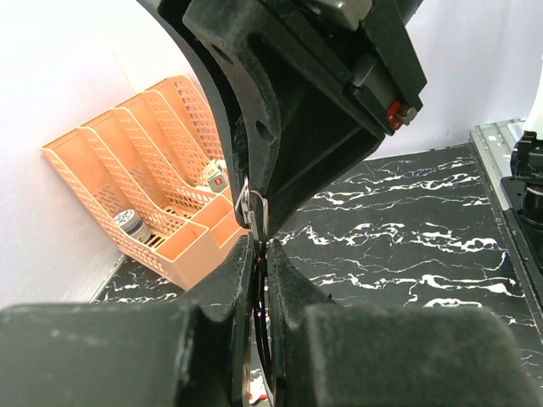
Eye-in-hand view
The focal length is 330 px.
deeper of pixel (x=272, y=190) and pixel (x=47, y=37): pixel (x=47, y=37)
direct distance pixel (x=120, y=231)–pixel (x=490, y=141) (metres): 0.732
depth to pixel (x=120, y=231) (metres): 0.641
